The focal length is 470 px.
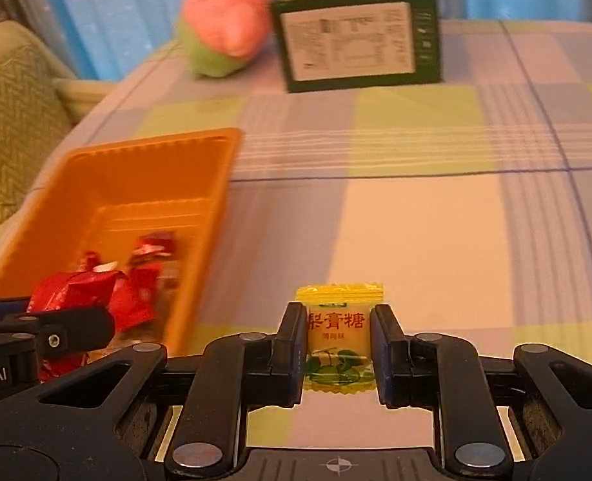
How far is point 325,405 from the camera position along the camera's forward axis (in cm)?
31.4

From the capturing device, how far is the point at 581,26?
2.046 feet

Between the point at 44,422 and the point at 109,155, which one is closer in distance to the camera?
the point at 44,422

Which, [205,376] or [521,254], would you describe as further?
[521,254]

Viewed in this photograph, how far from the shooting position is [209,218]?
0.375m

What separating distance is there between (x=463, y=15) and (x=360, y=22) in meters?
0.332

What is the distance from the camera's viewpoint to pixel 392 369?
9.7 centimetres

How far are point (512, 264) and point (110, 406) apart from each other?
35.1 centimetres

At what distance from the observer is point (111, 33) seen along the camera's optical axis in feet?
4.219

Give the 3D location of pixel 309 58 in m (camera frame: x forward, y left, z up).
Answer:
(0.572, -0.015, 0.225)

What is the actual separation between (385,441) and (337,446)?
31mm

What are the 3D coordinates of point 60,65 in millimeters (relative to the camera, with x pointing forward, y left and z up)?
(1373, 780, 550)

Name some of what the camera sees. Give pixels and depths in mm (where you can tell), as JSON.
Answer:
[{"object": "orange tray", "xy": [108, 167], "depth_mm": 490}, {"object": "yellow candy", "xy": [340, 335], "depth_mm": 134}, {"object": "red packet", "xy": [72, 293]}]

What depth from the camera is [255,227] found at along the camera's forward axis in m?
0.449

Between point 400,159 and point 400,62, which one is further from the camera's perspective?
point 400,62

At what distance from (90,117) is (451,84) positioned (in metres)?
0.535

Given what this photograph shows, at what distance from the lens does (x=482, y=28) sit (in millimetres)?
666

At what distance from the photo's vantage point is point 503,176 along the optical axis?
427 millimetres
